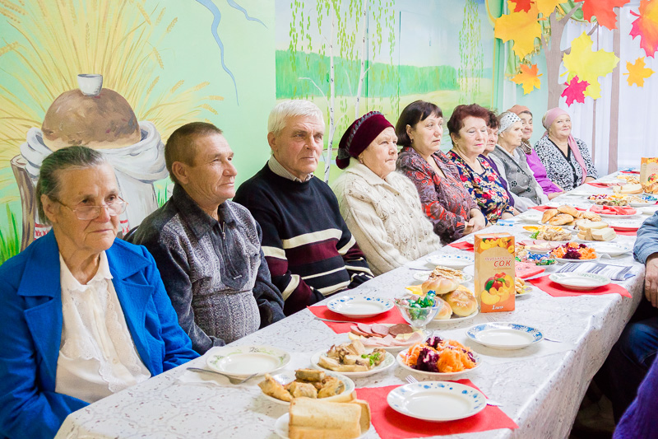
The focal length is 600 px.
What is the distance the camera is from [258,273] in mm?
2359

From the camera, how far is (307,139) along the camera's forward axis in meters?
2.74

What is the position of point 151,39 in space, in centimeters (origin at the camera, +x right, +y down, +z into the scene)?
(-77, -78, 259)

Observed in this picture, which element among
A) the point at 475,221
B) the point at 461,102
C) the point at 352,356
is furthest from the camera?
the point at 461,102

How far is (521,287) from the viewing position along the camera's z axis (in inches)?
78.7

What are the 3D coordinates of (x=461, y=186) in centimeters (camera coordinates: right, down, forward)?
(93, -23, 423)

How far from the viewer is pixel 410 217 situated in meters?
3.40

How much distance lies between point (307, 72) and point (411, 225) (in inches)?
45.4

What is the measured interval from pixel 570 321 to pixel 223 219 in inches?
48.1

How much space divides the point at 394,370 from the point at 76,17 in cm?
180

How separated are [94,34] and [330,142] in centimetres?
188

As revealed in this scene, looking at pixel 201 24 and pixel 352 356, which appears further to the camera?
pixel 201 24

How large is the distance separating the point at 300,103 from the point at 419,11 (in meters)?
2.76

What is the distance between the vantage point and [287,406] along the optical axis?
3.92 ft

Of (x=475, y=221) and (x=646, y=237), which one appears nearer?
(x=646, y=237)

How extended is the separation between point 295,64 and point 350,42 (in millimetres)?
694

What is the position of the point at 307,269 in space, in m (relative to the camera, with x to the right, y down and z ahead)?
(-0.10, 0.22, 2.68)

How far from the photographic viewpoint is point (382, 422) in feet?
3.71

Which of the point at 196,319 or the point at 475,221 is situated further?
the point at 475,221

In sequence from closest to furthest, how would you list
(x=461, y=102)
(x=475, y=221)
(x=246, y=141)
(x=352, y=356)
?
1. (x=352, y=356)
2. (x=246, y=141)
3. (x=475, y=221)
4. (x=461, y=102)

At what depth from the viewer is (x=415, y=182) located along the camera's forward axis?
3.77 m

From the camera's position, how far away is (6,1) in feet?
6.67

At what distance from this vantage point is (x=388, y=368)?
140 cm
